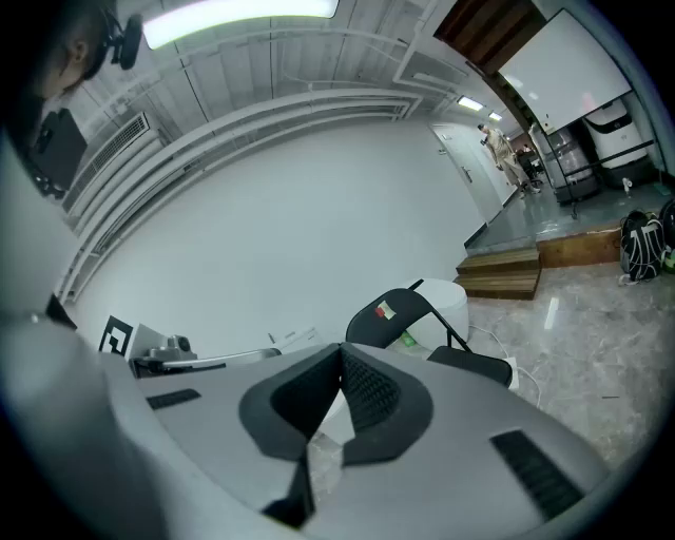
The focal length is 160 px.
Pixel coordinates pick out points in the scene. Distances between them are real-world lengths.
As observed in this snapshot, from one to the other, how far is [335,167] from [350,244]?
92.8cm

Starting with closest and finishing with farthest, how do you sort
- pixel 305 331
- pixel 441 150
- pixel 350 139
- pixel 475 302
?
pixel 305 331 → pixel 475 302 → pixel 350 139 → pixel 441 150

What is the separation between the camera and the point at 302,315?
142.4cm

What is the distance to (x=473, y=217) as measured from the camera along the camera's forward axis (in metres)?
2.10

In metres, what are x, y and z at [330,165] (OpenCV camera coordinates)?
(-0.080, -1.157, 1.645)

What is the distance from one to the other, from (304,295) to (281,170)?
4.423ft

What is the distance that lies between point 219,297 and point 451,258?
273.8cm

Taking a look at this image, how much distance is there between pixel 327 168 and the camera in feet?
5.36

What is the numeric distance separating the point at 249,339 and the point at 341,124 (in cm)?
277.7

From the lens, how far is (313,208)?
5.091ft

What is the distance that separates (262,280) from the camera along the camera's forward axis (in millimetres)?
1379

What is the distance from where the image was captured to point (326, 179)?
5.297 ft

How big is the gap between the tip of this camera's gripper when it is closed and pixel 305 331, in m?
1.09

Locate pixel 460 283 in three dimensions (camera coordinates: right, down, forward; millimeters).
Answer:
(1528, 213, 1694)

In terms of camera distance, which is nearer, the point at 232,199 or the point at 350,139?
the point at 232,199

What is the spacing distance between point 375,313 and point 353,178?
1570mm

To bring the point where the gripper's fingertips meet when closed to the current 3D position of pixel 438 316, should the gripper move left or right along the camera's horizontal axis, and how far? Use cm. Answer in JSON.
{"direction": "right", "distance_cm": 49.4}

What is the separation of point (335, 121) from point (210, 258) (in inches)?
90.07

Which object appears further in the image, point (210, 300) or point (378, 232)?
point (378, 232)

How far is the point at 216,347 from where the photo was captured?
120.8cm

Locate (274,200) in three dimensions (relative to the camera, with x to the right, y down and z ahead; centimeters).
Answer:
(-63.2, -65.6, 147.5)

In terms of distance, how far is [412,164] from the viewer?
6.321 ft

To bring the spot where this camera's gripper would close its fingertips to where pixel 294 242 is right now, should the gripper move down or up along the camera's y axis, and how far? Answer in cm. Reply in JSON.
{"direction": "up", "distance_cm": 28.3}

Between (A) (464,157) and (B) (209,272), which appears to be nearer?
(B) (209,272)

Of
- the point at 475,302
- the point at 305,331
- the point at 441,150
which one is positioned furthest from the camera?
the point at 441,150

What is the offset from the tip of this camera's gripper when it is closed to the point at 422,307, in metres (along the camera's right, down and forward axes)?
(0.415, 0.146, 0.595)

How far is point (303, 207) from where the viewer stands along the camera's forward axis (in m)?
1.53
